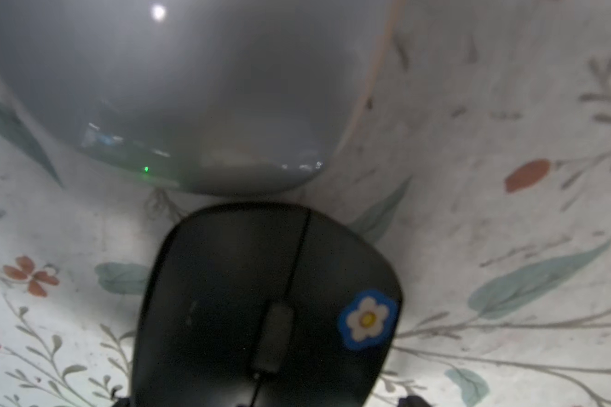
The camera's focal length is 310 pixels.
To get to the flower sticker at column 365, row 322, does the black mouse need to travel up or down in the frame? up
right or left: where does the black mouse have to go to get to the flower sticker? right
Hey, can you tell me if the flower sticker is wider than 3 cm? Write 1 for yes and 0 for no. 0
